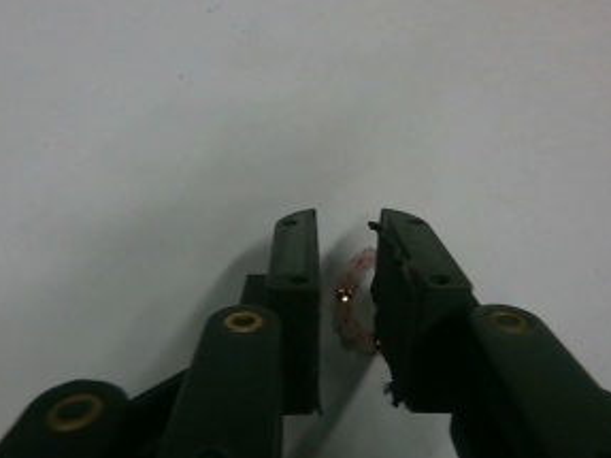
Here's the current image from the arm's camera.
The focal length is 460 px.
Does the spot at pixel (362, 422) lie farther from the camera than the spot at pixel (81, 94)? Return a boolean.
false

Is it the case that the spot at pixel (88, 378) lies farther from the camera than the spot at pixel (473, 333)? Return a boolean.
true

what is distance of the spot at pixel (314, 280) to the camera
Give it in cm. Leave out the unit.
7.6

Please identify which of the spot at pixel (7, 231) and the spot at pixel (541, 363) is nearest the camera.
spot at pixel (541, 363)

Distance between the spot at pixel (473, 333) and the spot at pixel (541, 363) please
Give it in cm. Leave out the unit.
1.0

How much distance lies between the spot at pixel (362, 422) and the spot at pixel (81, 94), point to point? Give it in cm. Leave out the unit.
11.7

